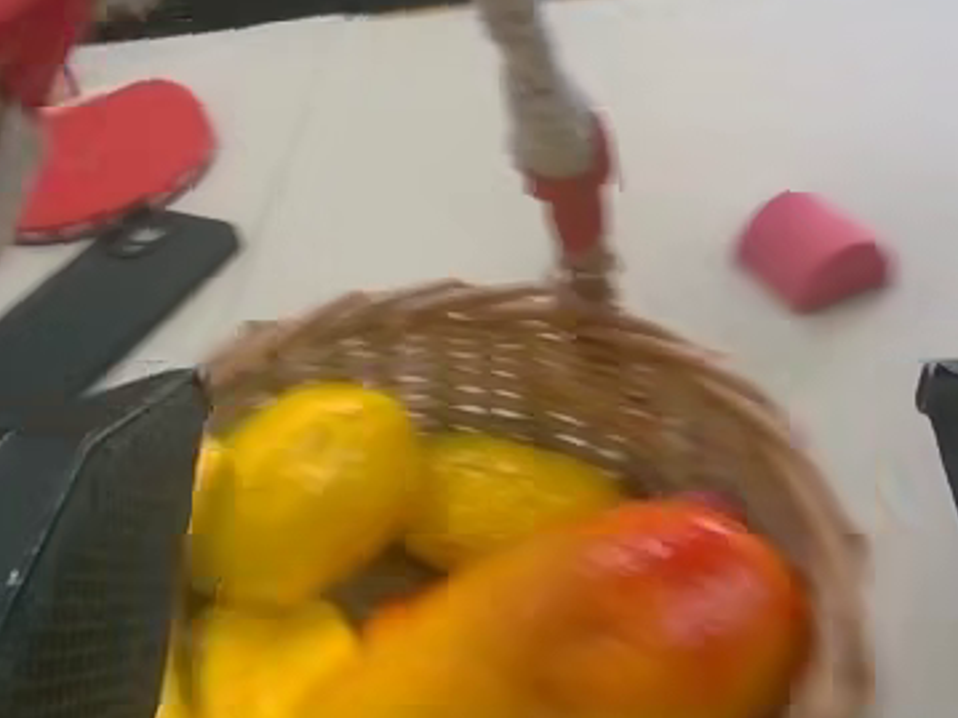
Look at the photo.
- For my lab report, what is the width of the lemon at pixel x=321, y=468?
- 57 mm
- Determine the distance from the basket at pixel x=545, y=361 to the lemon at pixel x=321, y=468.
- 74 mm
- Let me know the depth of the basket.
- 317 mm
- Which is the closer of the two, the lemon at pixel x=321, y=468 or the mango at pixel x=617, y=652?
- the mango
